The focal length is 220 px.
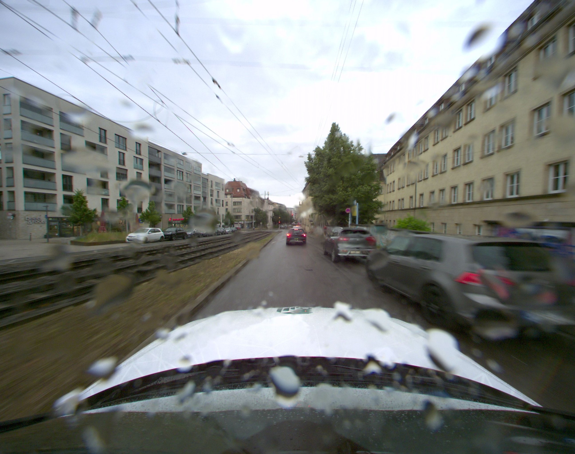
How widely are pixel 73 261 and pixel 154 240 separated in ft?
44.5

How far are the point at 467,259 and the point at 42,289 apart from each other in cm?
864

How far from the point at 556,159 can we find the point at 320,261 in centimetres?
1578

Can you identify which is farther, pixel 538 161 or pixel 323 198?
pixel 323 198

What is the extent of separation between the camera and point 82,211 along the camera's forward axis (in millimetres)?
26244

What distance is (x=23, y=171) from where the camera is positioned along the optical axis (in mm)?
26525

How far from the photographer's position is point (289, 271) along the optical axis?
743 cm

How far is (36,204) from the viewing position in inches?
1091

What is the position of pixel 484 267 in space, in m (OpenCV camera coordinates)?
(2.52, 0.54, 2.82)

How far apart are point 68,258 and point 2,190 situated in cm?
3050

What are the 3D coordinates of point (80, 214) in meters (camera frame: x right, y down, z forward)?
(-25.40, -1.39, 25.91)

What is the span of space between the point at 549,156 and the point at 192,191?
64.3m

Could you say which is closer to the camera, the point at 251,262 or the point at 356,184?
the point at 251,262

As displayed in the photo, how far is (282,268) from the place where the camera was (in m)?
7.83

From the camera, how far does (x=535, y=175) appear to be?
553 inches

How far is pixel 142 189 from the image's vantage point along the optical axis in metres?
44.0

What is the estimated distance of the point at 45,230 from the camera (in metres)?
28.7

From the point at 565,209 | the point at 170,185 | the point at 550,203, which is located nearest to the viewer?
the point at 565,209

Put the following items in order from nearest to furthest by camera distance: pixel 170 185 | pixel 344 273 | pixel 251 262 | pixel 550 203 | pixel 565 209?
pixel 344 273 < pixel 251 262 < pixel 565 209 < pixel 550 203 < pixel 170 185

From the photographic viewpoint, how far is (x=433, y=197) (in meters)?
27.9

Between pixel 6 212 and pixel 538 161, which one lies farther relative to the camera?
pixel 6 212

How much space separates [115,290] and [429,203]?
1285 inches

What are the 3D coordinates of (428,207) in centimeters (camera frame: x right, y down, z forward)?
(1811, -237, 2856)
